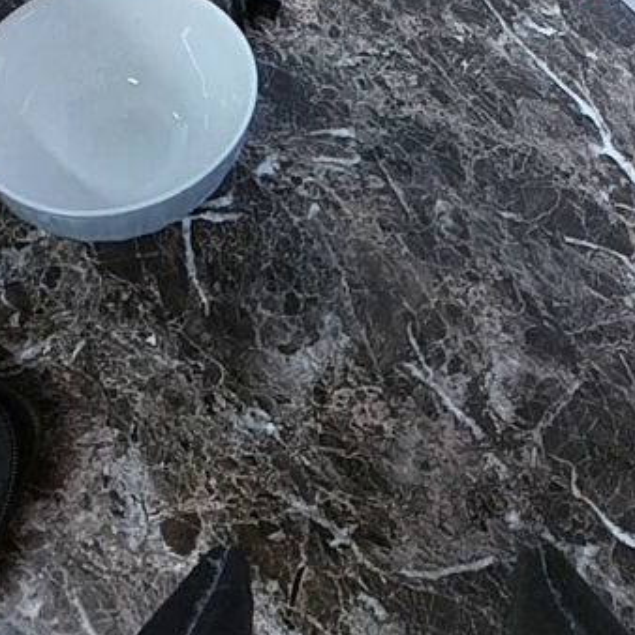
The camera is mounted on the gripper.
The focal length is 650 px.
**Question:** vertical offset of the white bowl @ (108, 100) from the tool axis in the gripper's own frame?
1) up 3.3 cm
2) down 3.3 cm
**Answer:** 1) up 3.3 cm

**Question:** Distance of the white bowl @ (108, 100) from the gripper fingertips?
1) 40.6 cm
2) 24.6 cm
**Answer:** 2) 24.6 cm

